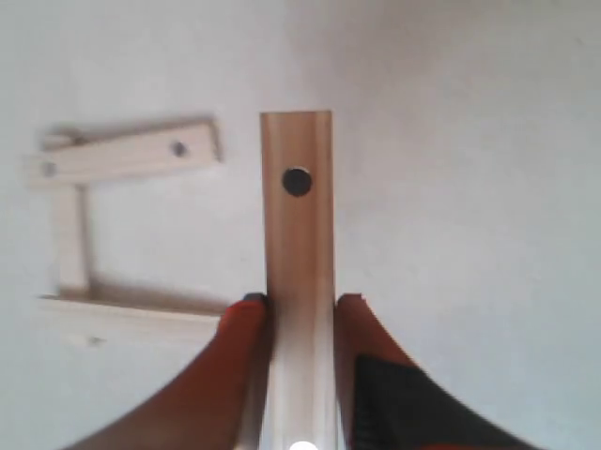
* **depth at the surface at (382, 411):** 7 cm.
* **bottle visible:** No.
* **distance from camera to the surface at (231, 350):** 8 cm.
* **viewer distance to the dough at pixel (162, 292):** No dough in this image.
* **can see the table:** Yes.
